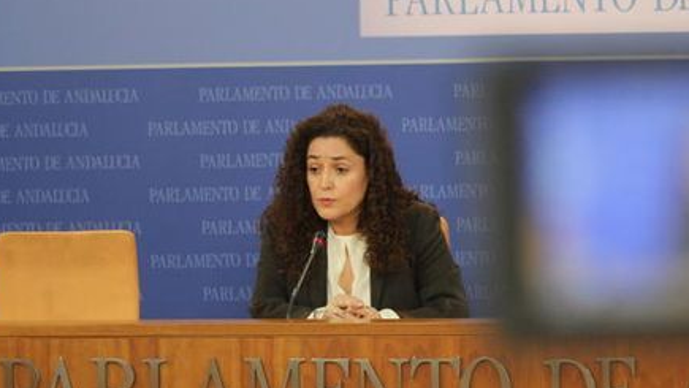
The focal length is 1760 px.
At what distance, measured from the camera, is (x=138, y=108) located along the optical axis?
665 centimetres

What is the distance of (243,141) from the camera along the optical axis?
662cm

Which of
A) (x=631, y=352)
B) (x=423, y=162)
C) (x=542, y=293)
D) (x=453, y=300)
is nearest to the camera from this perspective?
(x=542, y=293)

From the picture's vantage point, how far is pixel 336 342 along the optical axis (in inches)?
129

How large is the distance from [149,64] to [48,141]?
489 mm

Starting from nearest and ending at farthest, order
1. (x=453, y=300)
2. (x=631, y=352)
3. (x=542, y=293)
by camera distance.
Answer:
1. (x=542, y=293)
2. (x=631, y=352)
3. (x=453, y=300)

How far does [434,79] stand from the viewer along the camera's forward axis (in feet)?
21.4

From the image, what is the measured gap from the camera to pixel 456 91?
257 inches

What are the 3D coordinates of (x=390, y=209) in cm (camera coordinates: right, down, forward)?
(13, 4, 483)

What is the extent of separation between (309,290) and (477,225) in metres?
1.93

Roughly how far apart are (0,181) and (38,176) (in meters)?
0.15

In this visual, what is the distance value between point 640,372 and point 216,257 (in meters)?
3.65

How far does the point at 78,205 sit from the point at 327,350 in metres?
3.55

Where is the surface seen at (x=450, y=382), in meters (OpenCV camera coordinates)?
(0.20, 0.35, 3.23)

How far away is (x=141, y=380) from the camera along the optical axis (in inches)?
131

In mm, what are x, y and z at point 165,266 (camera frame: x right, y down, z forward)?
(-676, 276, 6678)

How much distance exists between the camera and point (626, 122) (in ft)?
5.93

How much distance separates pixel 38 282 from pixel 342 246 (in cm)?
91

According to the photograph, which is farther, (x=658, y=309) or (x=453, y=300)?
(x=453, y=300)

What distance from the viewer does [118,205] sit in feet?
21.9

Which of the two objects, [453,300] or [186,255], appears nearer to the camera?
[453,300]

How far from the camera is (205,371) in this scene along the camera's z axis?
131 inches

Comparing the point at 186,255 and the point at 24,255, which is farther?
the point at 186,255
